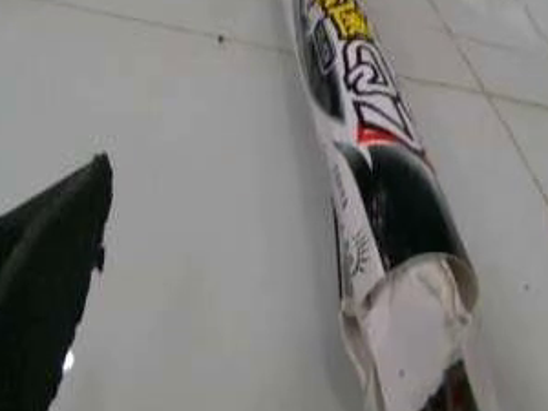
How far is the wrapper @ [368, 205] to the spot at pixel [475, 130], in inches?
About 3.2 inches apart.
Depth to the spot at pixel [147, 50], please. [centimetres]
26.7 centimetres, roughly.
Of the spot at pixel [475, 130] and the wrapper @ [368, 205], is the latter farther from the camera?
No.
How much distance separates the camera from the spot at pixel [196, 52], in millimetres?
Roughly 262 millimetres.
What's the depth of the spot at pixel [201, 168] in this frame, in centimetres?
21.4 centimetres, roughly.
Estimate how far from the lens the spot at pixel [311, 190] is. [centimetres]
Close to 20.2 centimetres.
